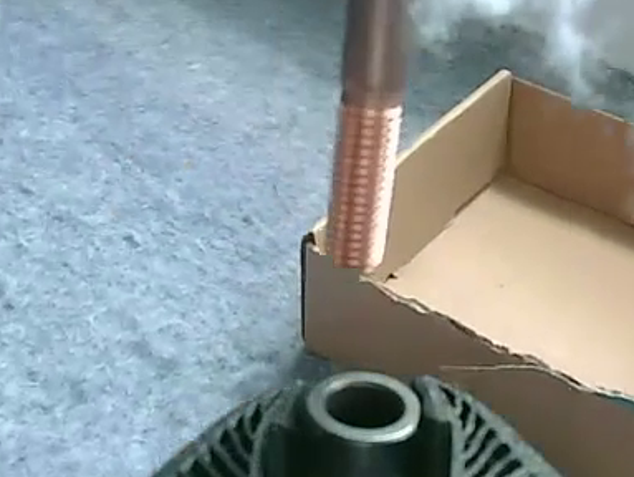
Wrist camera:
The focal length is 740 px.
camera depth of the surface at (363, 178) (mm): 112
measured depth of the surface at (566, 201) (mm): 348
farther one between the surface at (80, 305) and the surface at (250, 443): surface at (80, 305)
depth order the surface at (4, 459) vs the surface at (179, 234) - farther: surface at (179, 234)
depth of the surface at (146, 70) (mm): 435
